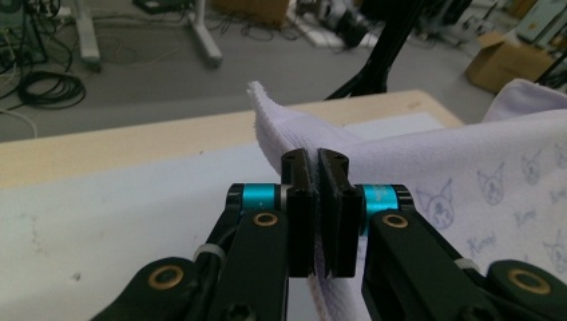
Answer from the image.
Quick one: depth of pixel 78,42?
1.40 m
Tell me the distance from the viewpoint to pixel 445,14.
3.09 m
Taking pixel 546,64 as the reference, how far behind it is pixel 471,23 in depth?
1.40 m
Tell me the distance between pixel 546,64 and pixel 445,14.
1.34 m
